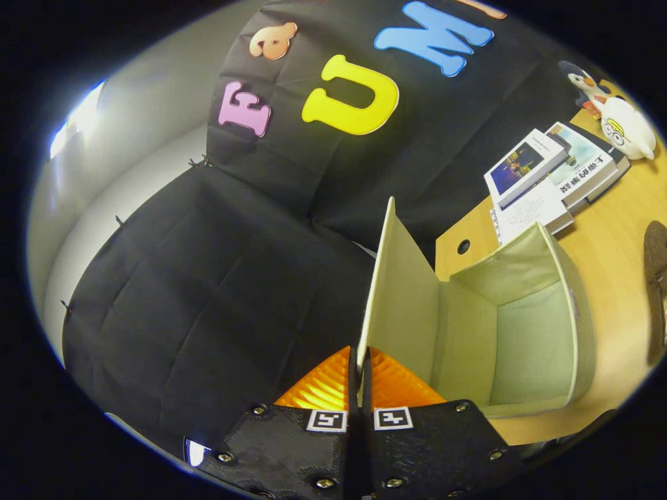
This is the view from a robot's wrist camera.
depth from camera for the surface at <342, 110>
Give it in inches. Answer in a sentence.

The depth of the surface at <342, 110> is 25.8 in.

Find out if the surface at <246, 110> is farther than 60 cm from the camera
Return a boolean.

True

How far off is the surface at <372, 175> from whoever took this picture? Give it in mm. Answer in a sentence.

The estimated depth of the surface at <372, 175> from the camera is 819 mm.

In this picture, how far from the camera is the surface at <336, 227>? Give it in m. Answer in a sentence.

The estimated depth of the surface at <336, 227> from the camera is 1.100 m.

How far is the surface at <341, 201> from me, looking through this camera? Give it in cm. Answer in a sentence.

The estimated depth of the surface at <341, 201> from the camera is 97.2 cm.

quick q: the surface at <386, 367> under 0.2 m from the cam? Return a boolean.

True

